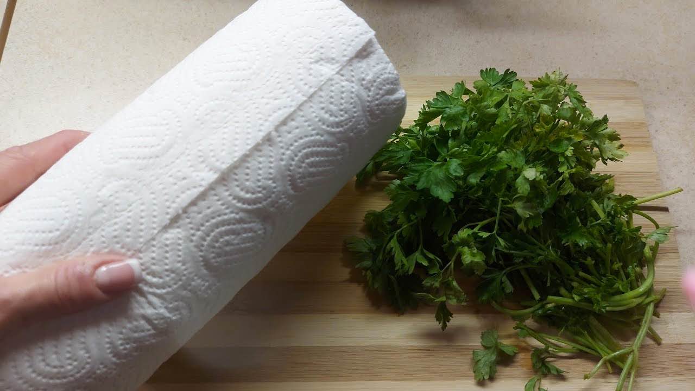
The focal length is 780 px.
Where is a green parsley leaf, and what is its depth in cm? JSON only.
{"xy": [489, 355], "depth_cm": 46.7}
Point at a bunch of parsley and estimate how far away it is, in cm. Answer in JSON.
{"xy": [514, 221], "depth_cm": 47.0}
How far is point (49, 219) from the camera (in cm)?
39.6
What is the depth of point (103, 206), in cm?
39.7
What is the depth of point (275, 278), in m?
0.493
